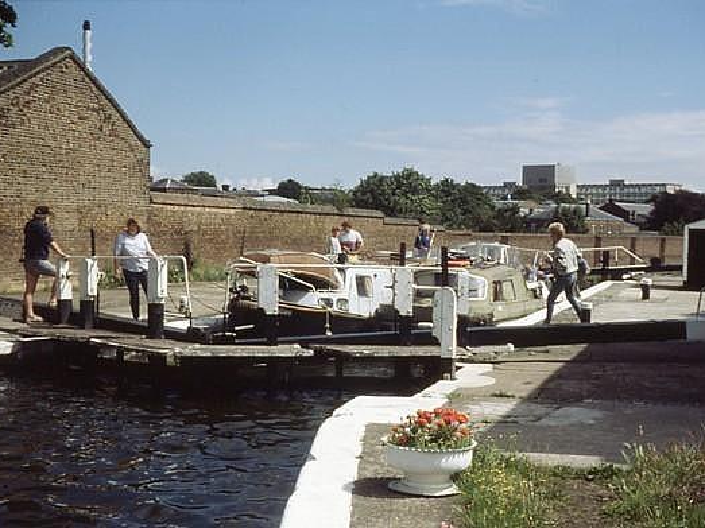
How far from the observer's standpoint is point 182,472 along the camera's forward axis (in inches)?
396

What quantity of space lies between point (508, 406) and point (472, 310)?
26.4 ft

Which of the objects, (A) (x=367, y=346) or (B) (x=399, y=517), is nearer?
(B) (x=399, y=517)

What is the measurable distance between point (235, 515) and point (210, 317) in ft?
37.1

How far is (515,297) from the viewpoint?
20.0 meters

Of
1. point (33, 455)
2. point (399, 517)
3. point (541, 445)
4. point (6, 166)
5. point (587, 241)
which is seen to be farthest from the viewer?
point (587, 241)

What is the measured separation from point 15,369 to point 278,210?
67.2 ft

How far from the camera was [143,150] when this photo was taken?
93.9 ft

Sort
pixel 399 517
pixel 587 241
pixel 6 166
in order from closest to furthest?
pixel 399 517
pixel 6 166
pixel 587 241

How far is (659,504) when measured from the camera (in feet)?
18.7

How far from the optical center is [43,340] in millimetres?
15176

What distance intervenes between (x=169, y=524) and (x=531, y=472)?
11.4 feet

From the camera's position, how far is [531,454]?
7302 mm

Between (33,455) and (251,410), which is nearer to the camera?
(33,455)

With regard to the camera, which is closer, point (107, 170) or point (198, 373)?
point (198, 373)

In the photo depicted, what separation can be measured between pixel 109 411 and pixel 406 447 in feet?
27.0

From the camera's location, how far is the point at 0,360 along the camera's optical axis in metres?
14.7

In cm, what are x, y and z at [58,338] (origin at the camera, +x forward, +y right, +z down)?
(1469, -475, 121)

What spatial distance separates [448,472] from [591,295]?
2312 cm

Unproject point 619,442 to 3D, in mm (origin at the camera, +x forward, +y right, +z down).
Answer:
(7938, 2328, 1558)

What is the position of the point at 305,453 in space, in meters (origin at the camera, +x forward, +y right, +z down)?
(10.91, -0.57, 2.27)

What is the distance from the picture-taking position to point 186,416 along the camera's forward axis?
13.1m

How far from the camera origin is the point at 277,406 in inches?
545
